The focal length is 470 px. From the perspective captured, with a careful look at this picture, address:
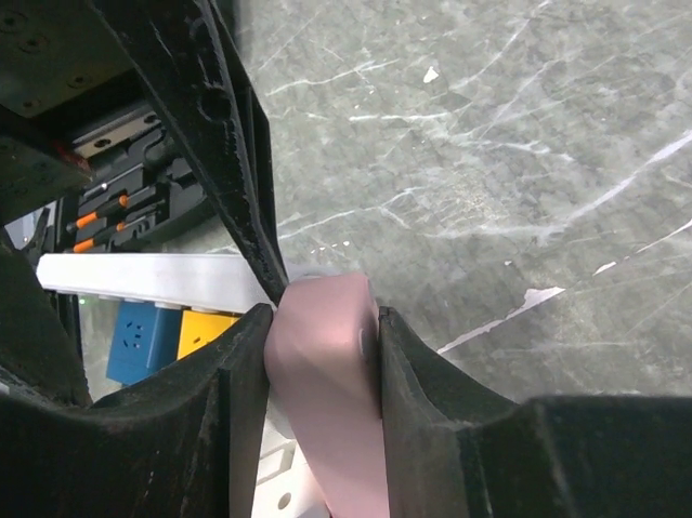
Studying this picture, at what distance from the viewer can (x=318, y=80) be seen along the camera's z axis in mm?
399

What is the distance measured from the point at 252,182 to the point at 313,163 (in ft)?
0.79

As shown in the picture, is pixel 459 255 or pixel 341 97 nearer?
pixel 459 255

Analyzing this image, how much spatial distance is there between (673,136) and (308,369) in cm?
24.3

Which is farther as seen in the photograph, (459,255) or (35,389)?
(459,255)

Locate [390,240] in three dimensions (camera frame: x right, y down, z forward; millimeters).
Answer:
(30, -13, 326)

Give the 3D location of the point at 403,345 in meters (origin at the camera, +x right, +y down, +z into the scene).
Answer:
(0.013, 0.019, 0.106)

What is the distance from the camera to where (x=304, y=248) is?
0.36 metres

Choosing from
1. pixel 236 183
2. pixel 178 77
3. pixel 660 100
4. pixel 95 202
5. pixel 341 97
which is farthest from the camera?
pixel 95 202

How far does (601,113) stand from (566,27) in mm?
66

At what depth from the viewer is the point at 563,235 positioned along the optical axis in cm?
26.7

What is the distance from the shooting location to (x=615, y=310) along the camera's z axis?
0.805ft

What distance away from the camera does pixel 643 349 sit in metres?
0.23

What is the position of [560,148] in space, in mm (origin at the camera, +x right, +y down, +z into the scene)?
(128, -66, 280)

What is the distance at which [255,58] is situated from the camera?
45.1 centimetres

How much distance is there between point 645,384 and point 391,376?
0.632 feet

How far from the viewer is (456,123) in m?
0.32

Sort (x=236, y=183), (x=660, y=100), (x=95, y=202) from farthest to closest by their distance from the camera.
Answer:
1. (x=95, y=202)
2. (x=660, y=100)
3. (x=236, y=183)

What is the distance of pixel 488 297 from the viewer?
281 millimetres

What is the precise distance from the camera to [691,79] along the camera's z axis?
0.825ft

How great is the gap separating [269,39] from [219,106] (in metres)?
0.37

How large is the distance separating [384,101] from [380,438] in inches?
11.03

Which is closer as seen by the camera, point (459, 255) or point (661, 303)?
point (661, 303)
